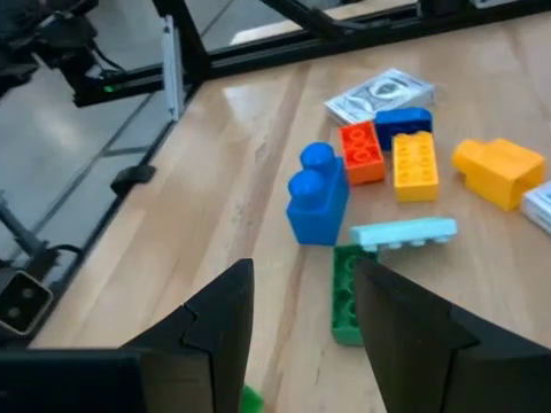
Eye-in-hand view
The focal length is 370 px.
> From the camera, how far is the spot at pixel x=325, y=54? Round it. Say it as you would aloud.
Fifty-three centimetres
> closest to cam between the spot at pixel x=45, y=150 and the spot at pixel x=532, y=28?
The spot at pixel x=532, y=28
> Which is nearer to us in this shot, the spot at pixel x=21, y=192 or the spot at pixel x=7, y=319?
The spot at pixel x=7, y=319
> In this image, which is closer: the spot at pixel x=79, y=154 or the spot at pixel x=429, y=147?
The spot at pixel x=429, y=147
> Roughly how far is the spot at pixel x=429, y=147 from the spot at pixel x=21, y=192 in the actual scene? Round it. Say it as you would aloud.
Two hundred sixty-eight centimetres
